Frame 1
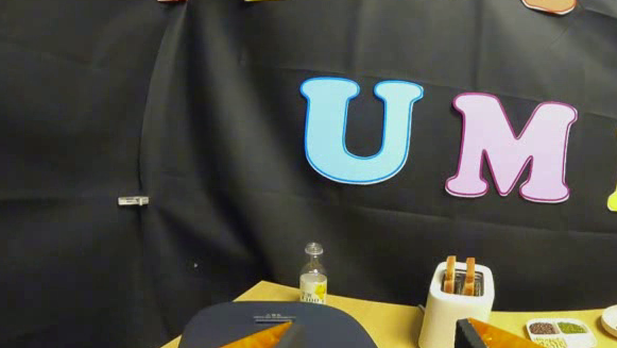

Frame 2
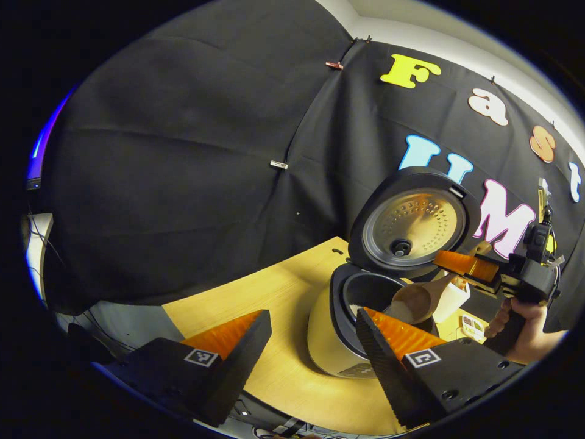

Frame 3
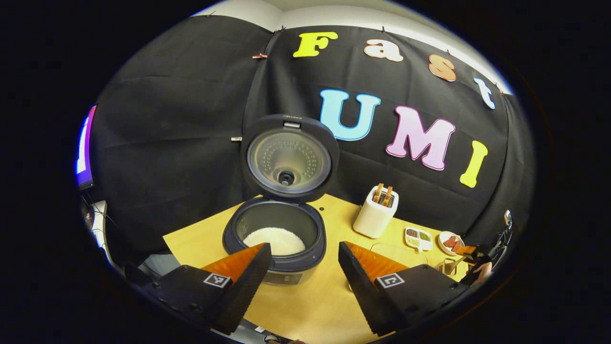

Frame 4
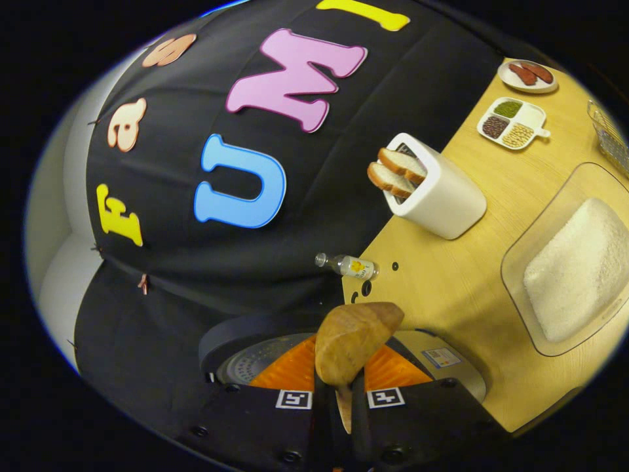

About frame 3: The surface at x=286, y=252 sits 14.0 inches from the camera.
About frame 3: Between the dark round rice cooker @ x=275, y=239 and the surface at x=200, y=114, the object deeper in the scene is the surface at x=200, y=114.
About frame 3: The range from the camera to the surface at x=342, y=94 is 28.4 inches.
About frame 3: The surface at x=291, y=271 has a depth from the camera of 8.7 inches.
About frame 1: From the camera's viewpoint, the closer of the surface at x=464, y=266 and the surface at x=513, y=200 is the surface at x=464, y=266.
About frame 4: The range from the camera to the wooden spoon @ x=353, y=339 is 3.2 inches.
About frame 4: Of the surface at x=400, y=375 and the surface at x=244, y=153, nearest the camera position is the surface at x=400, y=375.
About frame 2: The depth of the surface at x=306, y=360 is 11.0 inches.
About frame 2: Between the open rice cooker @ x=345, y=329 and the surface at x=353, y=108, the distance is 40.5 inches.
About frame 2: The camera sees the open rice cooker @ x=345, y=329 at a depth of 8.7 inches.
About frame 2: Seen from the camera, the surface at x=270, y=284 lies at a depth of 18.5 inches.
